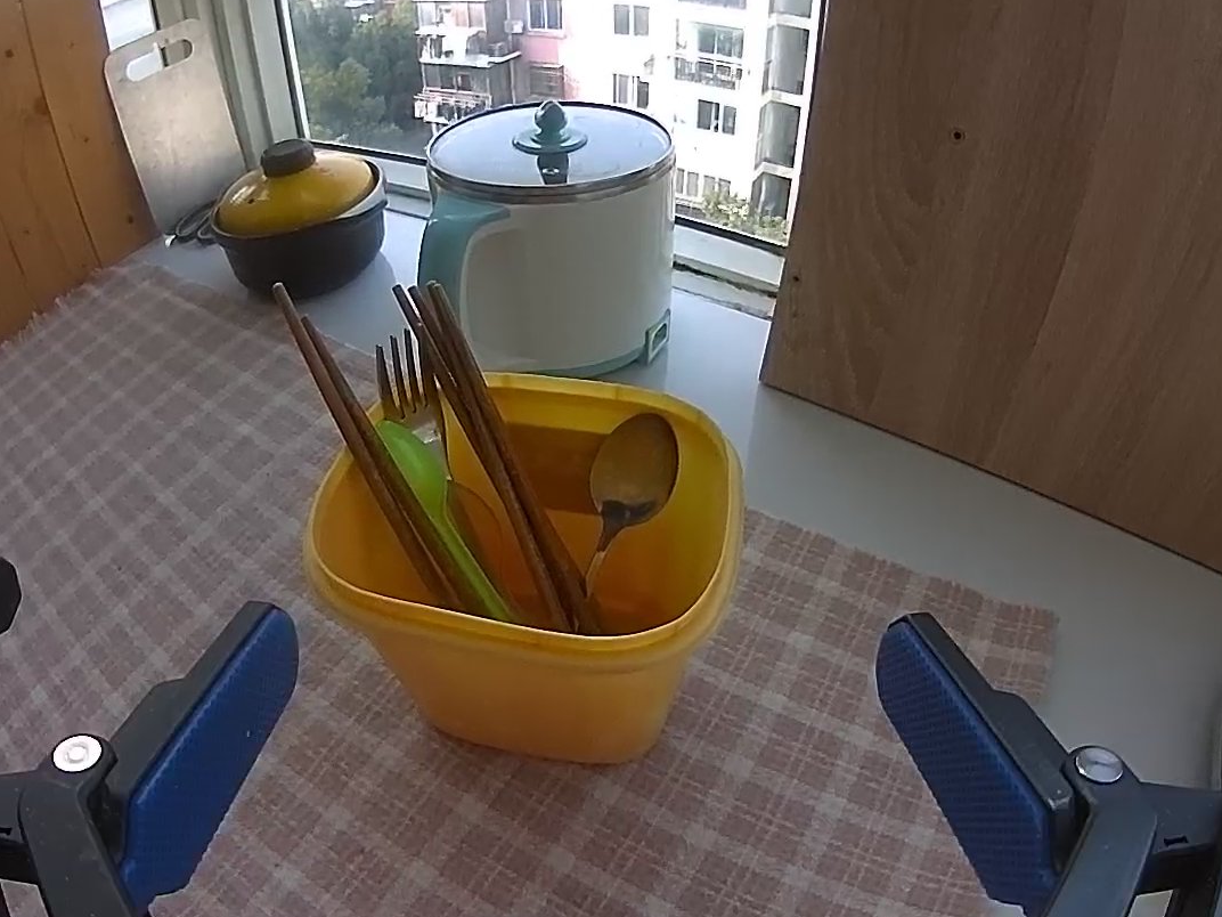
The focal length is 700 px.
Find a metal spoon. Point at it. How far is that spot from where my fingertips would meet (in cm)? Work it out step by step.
Where the fingertips would meet: at (587, 597), depth ≈ 12.9 cm
Metal spoon: at (634, 479), depth ≈ 28.4 cm
Ahead = object depth - fingertip depth = 28.4 - 12.9 = 15.5 cm
Right of the fingertips ≈ 2.0 cm
Down from the fingertips ≈ -0.6 cm
Distance = sqrt(ahead^2 + right^2 + down^2) = sqrt(15.5^2 + 2.0^2 + (-0.6)^2) = 15.6 cm
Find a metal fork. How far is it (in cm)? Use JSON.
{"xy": [409, 388], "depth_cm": 27.6}
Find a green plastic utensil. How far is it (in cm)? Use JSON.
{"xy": [438, 513], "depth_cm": 26.9}
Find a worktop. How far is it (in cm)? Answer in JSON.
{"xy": [1147, 616], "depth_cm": 32.4}
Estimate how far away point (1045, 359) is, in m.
0.368
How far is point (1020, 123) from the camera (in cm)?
31.5
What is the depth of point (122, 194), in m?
0.648
